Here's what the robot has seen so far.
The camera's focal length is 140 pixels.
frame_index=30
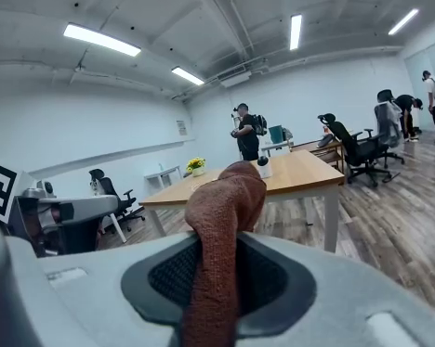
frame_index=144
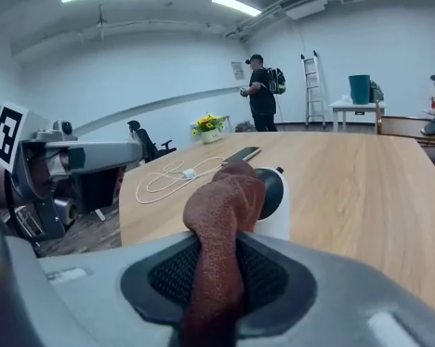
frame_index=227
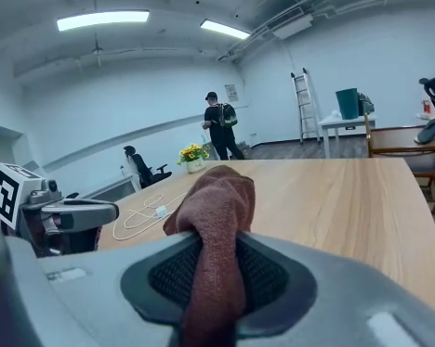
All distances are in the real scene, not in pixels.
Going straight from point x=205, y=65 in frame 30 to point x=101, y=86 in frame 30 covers 290 cm.
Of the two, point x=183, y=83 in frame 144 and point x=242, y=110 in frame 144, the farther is point x=242, y=110 in frame 144.
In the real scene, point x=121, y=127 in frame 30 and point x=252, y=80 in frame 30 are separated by 417 cm, point to point.
